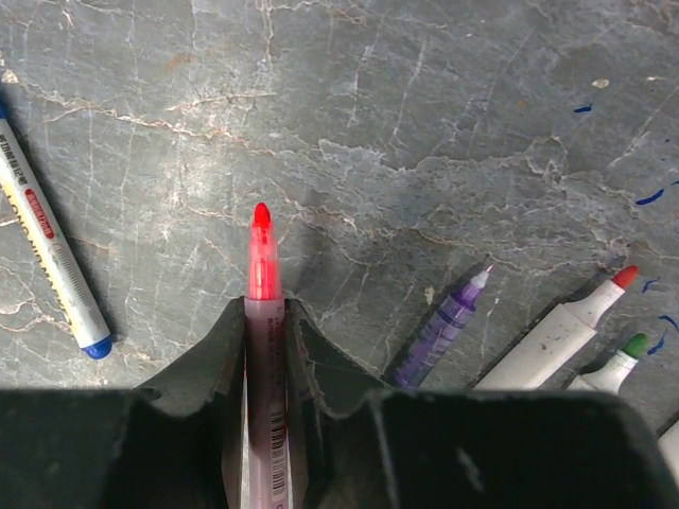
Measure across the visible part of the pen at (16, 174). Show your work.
Real size ≈ 1.1 cm
Edges: (0, 183), (30, 168)
Size in the image = sqrt((30 - 0)^2 + (183 - 168)^2) = 34 px
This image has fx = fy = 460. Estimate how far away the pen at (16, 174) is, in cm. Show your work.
Distance = focal length * real size / size in the image = 460 * 1.1 / 34 = 14.9 cm
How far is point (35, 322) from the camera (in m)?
0.186
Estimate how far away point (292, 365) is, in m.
0.104
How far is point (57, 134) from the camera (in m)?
0.161
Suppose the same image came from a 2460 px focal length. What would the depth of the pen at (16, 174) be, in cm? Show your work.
Distance = focal length * real size / size in the image = 2460 * 1.1 / 34 = 79.6 cm
